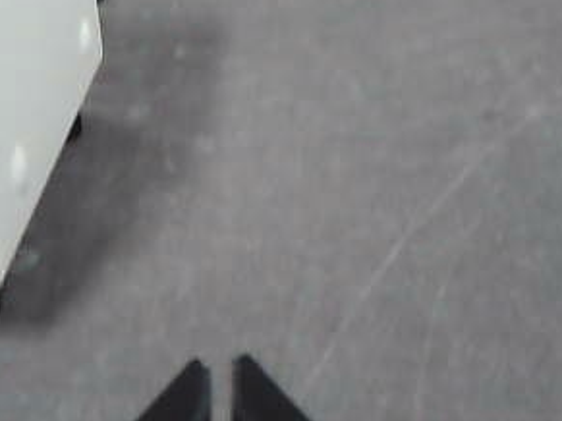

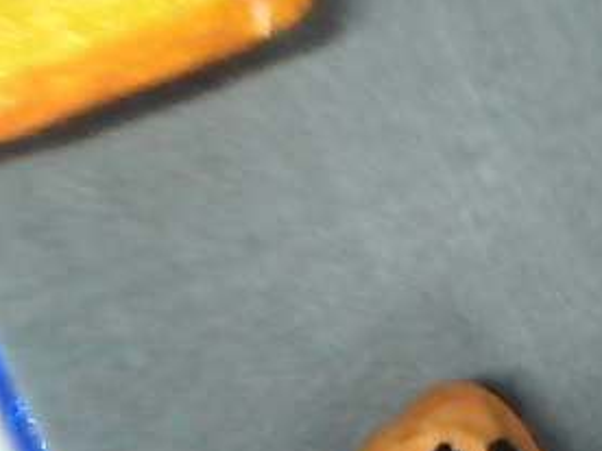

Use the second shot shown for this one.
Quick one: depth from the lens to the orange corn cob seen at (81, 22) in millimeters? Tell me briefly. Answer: Approximately 286 mm.
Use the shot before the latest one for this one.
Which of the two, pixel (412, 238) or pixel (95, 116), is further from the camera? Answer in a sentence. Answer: Pixel (95, 116) is farther.
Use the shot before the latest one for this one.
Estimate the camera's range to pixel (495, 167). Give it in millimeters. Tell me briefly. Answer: Somewhere near 416 mm.
